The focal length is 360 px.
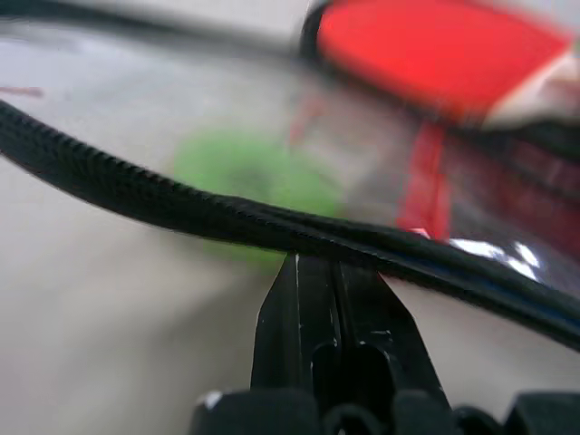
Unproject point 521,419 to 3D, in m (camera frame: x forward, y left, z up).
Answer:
(0.050, -0.033, -0.028)

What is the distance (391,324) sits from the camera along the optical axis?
6.3 cm

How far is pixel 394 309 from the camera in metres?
0.066

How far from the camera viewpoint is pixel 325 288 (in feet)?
0.217

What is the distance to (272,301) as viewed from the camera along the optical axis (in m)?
0.070

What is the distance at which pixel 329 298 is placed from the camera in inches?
2.55

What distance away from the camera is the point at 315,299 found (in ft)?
0.210

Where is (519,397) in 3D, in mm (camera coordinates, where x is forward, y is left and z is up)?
(52, -34, -26)

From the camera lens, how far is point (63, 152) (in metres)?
0.076

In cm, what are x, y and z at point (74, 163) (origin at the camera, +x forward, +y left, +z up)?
(7.6, 4.6, 1.2)

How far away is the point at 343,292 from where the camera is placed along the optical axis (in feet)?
0.217

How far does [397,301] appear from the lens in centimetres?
6.7
